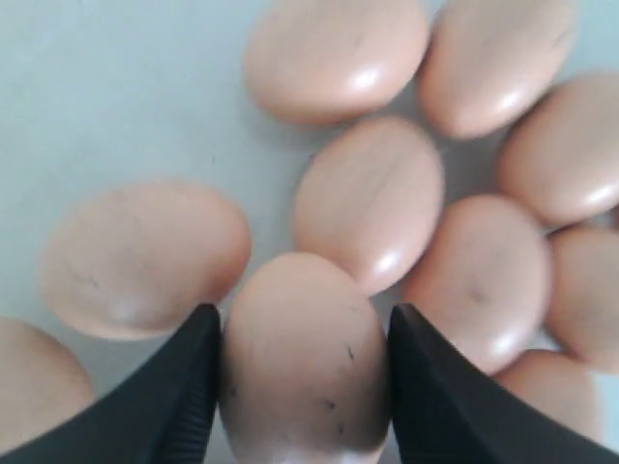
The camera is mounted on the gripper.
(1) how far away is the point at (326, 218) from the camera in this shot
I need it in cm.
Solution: 13.0
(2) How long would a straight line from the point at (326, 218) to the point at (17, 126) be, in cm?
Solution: 10.7
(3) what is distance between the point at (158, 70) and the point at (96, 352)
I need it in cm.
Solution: 9.7
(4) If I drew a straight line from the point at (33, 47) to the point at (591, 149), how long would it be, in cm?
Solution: 17.7
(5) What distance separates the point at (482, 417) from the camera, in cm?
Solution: 7.1
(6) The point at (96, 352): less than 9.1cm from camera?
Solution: nope
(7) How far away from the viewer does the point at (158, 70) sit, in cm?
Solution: 16.4
